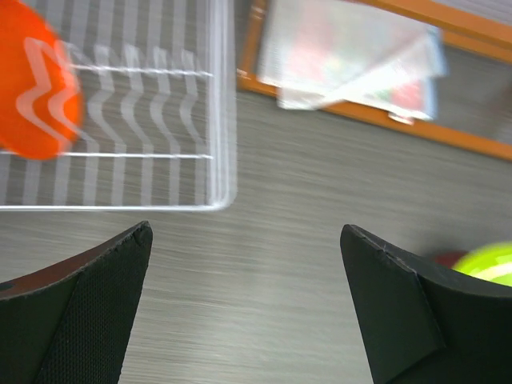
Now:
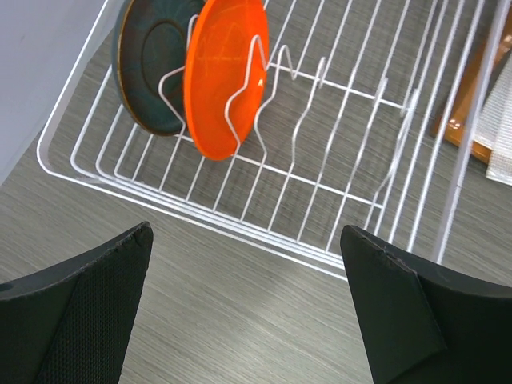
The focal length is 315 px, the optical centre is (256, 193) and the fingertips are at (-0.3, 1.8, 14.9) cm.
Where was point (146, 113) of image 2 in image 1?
out of view
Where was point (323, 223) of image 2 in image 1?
[167, 187]
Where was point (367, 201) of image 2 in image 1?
[195, 155]
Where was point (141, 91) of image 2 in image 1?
out of view
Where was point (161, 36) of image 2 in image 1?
out of view
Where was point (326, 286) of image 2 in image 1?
[174, 238]
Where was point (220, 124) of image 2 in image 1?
[27, 126]
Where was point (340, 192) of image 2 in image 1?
[170, 156]
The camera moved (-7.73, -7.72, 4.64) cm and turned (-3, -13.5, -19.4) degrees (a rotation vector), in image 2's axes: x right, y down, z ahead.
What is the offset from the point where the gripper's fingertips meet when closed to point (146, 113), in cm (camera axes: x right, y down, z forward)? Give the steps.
Same point in image 1: out of view, so can't triangulate
Estimated depth ~ 27.7 cm
Right of the camera = (x - centre x) * depth / focal length = (146 - 256) * 27.7 / 315 = -9.7 cm
Down from the camera = (y - centre y) * depth / focal length = (113 - 193) * 27.7 / 315 = -7.0 cm
From the fingertips = (right, down, depth) - fingertips = (-9.7, -7.0, 27.7) - (-0.3, 1.8, 14.9) = (-9.4, -8.8, 12.8) cm
Between the fingers? no
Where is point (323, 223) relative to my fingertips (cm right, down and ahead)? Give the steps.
Same point in image 1: (167, 187)
Lens distortion: small
Without the rotation = (167, 187) rotated by (3, 13.5, 19.4) degrees = (251, 155)
Disparity in x = 251 - 323 = -72 px
Pixels from centre = 251 - 256 = -5 px
Depth = (focal length * move right - pixels from centre * move ahead) / disparity = (315 * (-7.73) - (-5) * 4.64) / (-72) = (-2434.95 - (-23.2)) / (-72) = -2411.75 / (-72) = 33.5 cm
Right of the camera = (x - centre x) * depth / focal length = (323 - 256) * 33.5 / 315 = 7.1 cm
Down from the camera = (y - centre y) * depth / focal length = (223 - 193) * 33.5 / 315 = 3.2 cm
From the fingertips = (right, down, depth) - fingertips = (7.1, 3.2, 33.5) - (-0.3, 1.8, 14.9) = (7.4, 1.4, 18.6) cm
Between the fingers? no
